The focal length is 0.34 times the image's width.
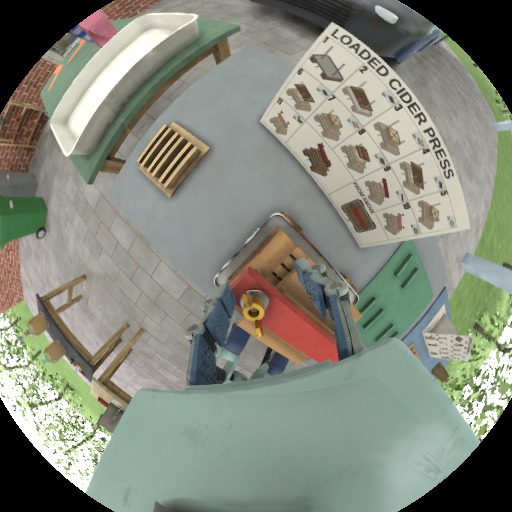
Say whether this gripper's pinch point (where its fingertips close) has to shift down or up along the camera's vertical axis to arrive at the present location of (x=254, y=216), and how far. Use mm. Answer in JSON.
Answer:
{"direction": "up", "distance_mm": 127}

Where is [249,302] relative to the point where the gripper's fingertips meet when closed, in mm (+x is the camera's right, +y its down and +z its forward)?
(-15, 13, 4)

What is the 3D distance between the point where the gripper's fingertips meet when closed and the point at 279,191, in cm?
29.9

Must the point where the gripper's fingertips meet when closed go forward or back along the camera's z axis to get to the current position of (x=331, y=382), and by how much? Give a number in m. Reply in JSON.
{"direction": "back", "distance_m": 0.135}

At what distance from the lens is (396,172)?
0.722 ft

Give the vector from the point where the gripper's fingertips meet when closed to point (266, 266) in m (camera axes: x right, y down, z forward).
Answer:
(0.010, -0.015, 0.139)

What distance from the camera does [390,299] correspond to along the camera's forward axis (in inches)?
18.08

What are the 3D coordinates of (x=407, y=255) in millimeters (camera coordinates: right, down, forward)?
(487, -2, 420)

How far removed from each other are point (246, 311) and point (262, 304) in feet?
0.063

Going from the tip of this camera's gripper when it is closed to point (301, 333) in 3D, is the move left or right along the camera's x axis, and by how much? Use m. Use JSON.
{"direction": "right", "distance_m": 0.055}

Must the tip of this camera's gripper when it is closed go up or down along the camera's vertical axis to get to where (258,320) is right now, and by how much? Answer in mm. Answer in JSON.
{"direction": "down", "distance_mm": 39}

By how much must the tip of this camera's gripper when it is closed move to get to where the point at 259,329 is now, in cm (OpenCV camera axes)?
(-0.5, 4.6, 1.1)

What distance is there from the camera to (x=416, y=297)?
18.05 inches

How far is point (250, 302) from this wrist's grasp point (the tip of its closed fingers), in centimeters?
2.2

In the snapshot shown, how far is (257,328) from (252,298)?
3.4cm

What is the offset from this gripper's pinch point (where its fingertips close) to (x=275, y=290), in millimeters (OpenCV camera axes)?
(18, 13, 64)

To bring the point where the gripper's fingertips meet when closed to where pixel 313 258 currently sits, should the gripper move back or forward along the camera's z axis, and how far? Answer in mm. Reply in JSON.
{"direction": "forward", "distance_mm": 222}

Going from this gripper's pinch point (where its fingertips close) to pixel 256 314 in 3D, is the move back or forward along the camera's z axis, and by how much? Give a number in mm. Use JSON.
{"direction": "forward", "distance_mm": 25}

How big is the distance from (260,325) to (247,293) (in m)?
0.043

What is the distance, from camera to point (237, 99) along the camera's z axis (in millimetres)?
332
